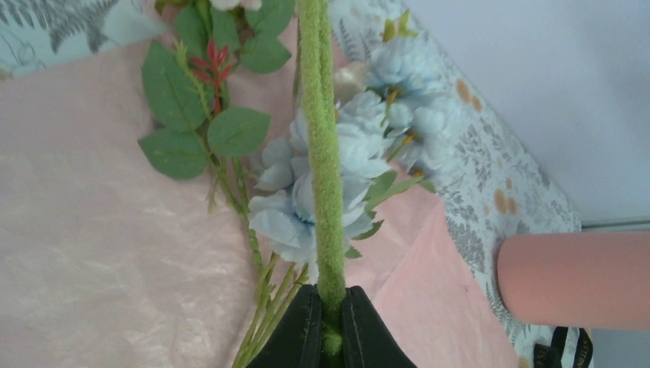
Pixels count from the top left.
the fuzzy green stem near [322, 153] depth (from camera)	0.074 meters.
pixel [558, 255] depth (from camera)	0.403 meters.
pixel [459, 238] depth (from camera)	0.417 meters.
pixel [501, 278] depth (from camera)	0.440 meters.
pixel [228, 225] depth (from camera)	0.231 meters.
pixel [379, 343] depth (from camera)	0.061 meters.
